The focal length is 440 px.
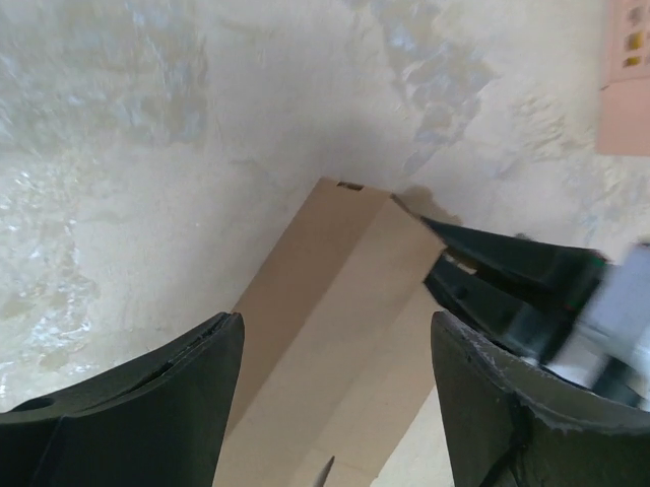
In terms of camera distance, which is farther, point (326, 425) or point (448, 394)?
point (326, 425)

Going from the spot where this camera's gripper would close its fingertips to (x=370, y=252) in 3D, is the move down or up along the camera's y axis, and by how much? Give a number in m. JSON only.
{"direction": "up", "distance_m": 0.022}

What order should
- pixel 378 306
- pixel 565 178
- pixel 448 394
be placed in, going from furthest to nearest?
1. pixel 565 178
2. pixel 378 306
3. pixel 448 394

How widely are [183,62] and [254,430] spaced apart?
8.12 inches

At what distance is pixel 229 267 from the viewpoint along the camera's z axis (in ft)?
0.96

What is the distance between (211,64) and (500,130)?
0.781 feet

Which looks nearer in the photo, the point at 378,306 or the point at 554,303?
the point at 554,303

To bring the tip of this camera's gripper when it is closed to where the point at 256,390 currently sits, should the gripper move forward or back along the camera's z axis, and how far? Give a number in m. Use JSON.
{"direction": "forward", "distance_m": 0.071}

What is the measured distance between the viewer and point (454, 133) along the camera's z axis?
13.55 inches

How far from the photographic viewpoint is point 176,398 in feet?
0.31

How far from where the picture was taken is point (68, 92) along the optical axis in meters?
0.24

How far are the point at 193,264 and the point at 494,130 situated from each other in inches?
10.33

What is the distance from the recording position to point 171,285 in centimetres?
28.0

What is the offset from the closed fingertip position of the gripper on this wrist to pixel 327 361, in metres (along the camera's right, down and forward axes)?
(-0.002, 0.036, 0.081)

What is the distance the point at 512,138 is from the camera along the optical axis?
1.215 ft

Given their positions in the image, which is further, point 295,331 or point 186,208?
point 186,208

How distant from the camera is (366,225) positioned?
0.733ft

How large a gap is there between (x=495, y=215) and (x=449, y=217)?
53 mm

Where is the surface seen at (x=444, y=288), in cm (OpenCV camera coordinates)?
(7.3, 2.7, 26.1)

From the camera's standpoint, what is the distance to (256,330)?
0.25 m

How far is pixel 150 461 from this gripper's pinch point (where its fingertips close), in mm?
75

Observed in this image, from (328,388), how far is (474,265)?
108 millimetres

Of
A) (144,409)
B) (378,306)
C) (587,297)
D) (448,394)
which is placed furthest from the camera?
(378,306)

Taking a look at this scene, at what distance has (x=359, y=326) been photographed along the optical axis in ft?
0.76

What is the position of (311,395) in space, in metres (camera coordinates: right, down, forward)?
(-0.007, 0.080, 0.230)

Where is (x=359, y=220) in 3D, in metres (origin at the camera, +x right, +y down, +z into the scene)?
(0.018, -0.012, 0.233)

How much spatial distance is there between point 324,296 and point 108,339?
0.14 meters
